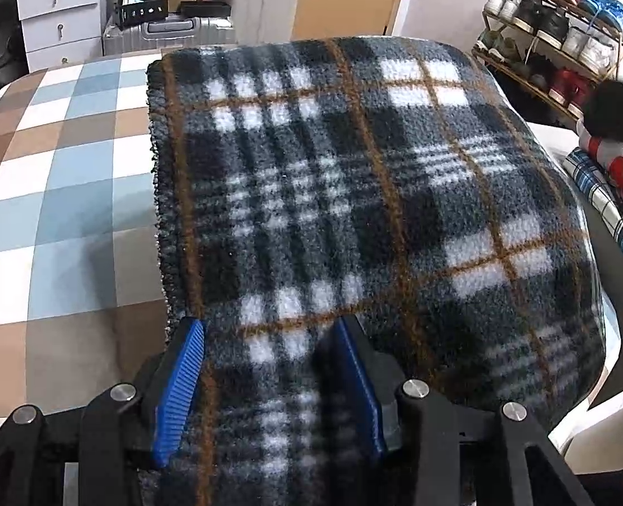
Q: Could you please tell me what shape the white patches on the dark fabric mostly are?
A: Roughly square or rectangular
Q: How far away does the surface at 29,356 sit from the point where this was shot? Reply in plain English.
A: Estimated at 13.2 cm.
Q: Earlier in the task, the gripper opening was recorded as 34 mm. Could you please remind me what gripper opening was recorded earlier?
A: The gripper opening was recorded as 34 mm.
Q: Find the distance between the surface at 223,67 and the camera. Reply in plain English.
A: Approximately 13.1 cm.
Q: If you measured from the camera, would the surface at 431,357 or the silver suitcase at 166,27 be closer? Reply in plain English.
A: The surface at 431,357 is the nearer one.
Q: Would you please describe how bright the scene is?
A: Fairly bright and evenly lit
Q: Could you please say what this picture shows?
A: A gripper with blue pads is positioned over a dark plaid cloth, which lies on a surface with a checked covering in a room with shoes on a rack in the background.
